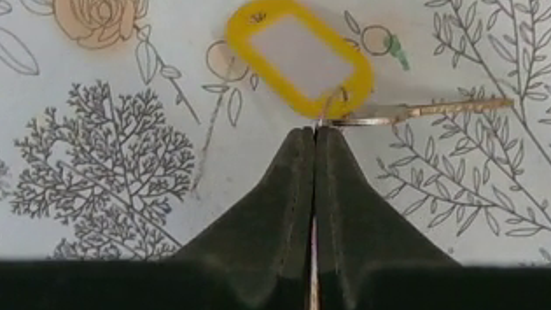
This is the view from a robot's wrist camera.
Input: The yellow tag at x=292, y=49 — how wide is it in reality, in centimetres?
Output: 2.2
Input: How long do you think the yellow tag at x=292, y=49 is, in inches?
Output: 1.6
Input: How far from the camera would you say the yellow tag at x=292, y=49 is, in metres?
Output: 0.185
